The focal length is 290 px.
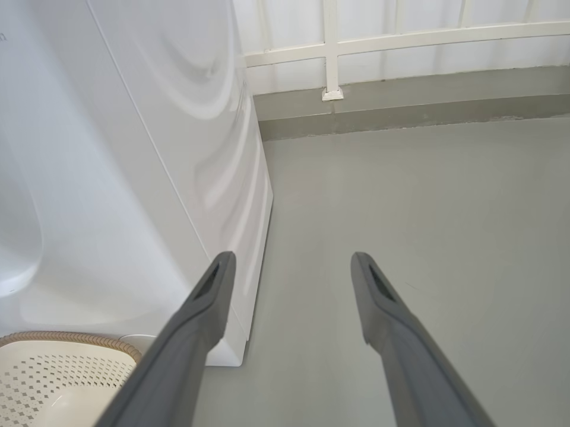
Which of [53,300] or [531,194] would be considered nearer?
[53,300]

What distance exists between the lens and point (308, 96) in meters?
1.170

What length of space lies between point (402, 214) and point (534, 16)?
0.815 meters

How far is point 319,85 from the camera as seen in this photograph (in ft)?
3.909

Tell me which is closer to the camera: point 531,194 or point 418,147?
point 531,194

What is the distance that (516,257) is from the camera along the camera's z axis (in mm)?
554

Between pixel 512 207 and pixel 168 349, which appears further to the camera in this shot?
pixel 512 207

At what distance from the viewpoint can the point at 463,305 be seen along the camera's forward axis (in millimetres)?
494

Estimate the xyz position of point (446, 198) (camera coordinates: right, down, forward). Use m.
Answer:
(0.393, -0.034, 0.713)

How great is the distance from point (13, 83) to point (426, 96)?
109.6cm

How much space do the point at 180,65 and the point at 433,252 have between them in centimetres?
55.2

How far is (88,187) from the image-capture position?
217 mm

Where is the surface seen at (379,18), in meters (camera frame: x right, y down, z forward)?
(0.310, -0.643, 1.003)

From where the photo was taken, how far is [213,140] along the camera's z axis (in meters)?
0.388

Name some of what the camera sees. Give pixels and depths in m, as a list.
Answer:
- white railing (331, 54): 1.022 m

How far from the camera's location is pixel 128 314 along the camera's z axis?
0.342m

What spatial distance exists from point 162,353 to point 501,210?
785 millimetres

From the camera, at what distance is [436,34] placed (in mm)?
980
